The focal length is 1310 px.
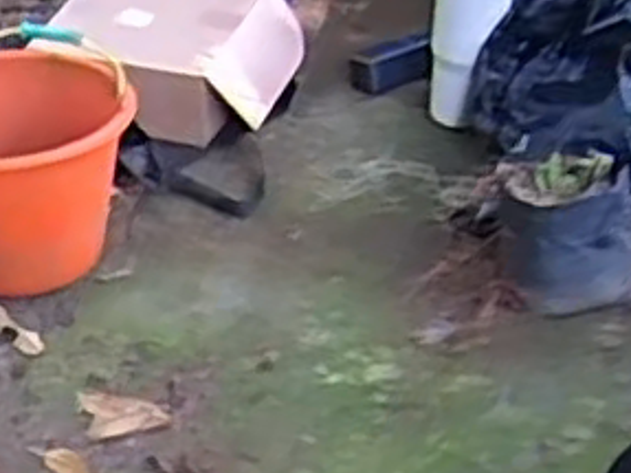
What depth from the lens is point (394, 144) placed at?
5.109 feet

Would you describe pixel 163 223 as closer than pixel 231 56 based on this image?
Yes

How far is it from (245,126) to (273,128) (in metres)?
0.035

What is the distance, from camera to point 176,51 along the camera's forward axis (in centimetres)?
157.7

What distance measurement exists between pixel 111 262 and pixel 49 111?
17.7cm

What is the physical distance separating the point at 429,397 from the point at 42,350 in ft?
1.250

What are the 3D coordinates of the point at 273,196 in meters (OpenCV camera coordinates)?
(-0.048, -0.045, 1.493)

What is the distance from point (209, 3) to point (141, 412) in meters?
0.652

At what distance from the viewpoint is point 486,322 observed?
128.6 cm

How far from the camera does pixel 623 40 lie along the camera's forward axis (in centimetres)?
148.8

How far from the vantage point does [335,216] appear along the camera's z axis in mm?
1470

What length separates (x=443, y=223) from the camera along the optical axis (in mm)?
1444

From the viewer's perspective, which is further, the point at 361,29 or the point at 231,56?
the point at 361,29

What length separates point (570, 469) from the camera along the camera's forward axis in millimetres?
1121

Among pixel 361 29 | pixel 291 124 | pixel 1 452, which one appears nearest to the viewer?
pixel 1 452

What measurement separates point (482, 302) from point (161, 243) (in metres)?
0.364

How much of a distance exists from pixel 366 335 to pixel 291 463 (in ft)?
0.620

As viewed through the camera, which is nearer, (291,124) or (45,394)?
(45,394)

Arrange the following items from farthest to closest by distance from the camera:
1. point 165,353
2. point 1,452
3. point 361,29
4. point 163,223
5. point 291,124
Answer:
point 361,29
point 291,124
point 163,223
point 165,353
point 1,452

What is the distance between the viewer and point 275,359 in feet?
4.145

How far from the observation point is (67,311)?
4.337ft

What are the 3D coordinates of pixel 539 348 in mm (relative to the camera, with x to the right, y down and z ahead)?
(210, 106, 1255)

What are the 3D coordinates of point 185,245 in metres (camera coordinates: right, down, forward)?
(-0.143, 0.010, 1.433)
